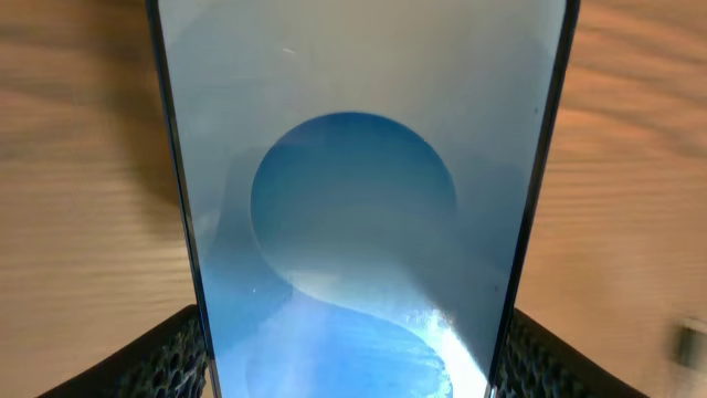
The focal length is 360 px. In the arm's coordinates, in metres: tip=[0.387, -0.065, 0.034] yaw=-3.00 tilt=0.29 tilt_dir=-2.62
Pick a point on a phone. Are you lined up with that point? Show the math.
Phone: pixel (361, 110)
Spot straight below the gripper: (352, 326)
Error right in the picture ≈ 0.000 m
Error up in the picture ≈ 0.057 m
Picture right, in the arm's axes = (cos(yaw), sin(yaw)) = (cos(-3.00), sin(-3.00)) = (-0.990, -0.141)
Picture up, in the arm's axes = (-sin(yaw), cos(yaw)) = (0.141, -0.990)
Move = error right * picture right + error up * picture up = 0.000 * (-0.990, -0.141) + 0.057 * (0.141, -0.990) = (0.008, -0.056) m
Target = tip + move = (0.387, -0.065) + (0.008, -0.056) = (0.395, -0.121) m
Distance to move = sqrt(0.008^2 + (-0.056)^2) = 0.057 m
Lined up (within 0.02 m)? 0.057 >= 0.02, so no
